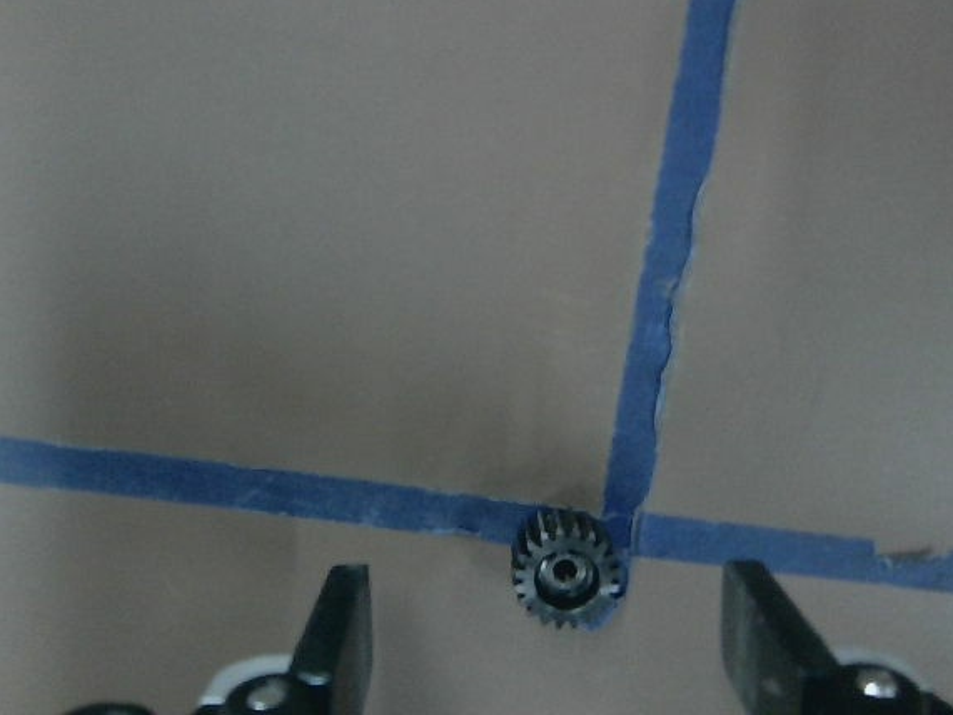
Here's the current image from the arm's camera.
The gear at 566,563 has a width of 1 inch.
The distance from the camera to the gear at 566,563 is 6 inches.
